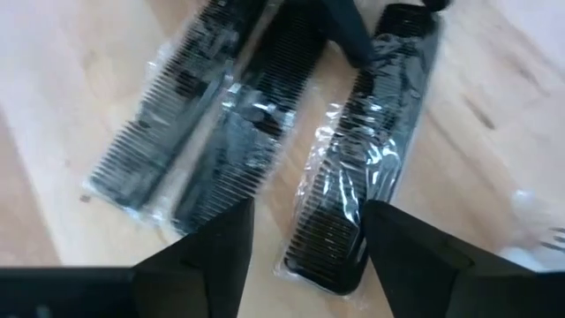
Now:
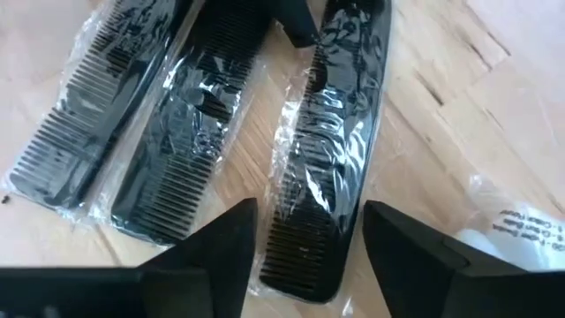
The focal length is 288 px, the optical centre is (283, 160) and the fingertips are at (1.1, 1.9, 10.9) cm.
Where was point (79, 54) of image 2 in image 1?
[154, 75]
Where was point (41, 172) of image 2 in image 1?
[116, 176]
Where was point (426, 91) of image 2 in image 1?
[474, 115]
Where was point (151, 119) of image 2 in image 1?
[211, 133]
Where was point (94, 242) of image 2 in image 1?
[154, 241]
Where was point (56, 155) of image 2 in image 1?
[128, 161]
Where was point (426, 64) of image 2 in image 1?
[475, 90]
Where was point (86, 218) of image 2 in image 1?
[150, 219]
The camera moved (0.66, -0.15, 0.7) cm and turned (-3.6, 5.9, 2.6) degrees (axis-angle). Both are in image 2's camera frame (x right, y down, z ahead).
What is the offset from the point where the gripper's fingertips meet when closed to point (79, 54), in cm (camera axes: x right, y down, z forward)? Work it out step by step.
Same point in image 1: (154, 75)
Lens distortion: small
Without the rotation = (154, 75) rotated by (3.6, -5.9, -2.6) degrees = (109, 57)
Shift in x = 109 − 79 = 30 px
Pixels from centre = 109 − 283 = -174 px
Depth = (focal length × move right − pixels from centre × move ahead) / shift = (288 × 0.66 − (-174) × 0.7) / 30 = (190.08 − (-121.8)) / 30 = 311.88 / 30 = 10.4 cm
Right of the camera = (x − centre x) × depth / focal length = (79 − 283) × 10.4 / 288 = -7.4 cm
Down from the camera = (y − centre y) × depth / focal length = (54 − 160) × 10.4 / 288 = -3.8 cm
Offset = (right, down, depth) − fingertips = (-7.4, -3.8, 10.4) − (1.1, 1.9, 10.9) = (-8.5, -5.7, -0.5) cm
Would the fingertips close on that exact spot? no
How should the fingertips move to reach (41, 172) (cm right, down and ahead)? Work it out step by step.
Same point in image 1: (116, 176)
Lens distortion: small
Without the rotation = (116, 176) rotated by (3.6, -5.9, -2.6) degrees = (75, 167)
Shift in x = 75 − 41 = 34 px
Pixels from centre = 75 − 283 = -208 px
Depth = (focal length × move right − pixels from centre × move ahead) / shift = (288 × 0.66 − (-208) × 0.7) / 34 = (190.08 − (-145.6)) / 34 = 335.68 / 34 = 9.9 cm
Right of the camera = (x − centre x) × depth / focal length = (41 − 283) × 9.9 / 288 = -8.3 cm
Down from the camera = (y − centre y) × depth / focal length = (172 − 160) × 9.9 / 288 = 0.4 cm
Offset = (right, down, depth) − fingertips = (-8.3, 0.4, 9.9) − (1.1, 1.9, 10.9) = (-9.4, -1.5, -1.0) cm
Would the fingertips close on that exact spot? no
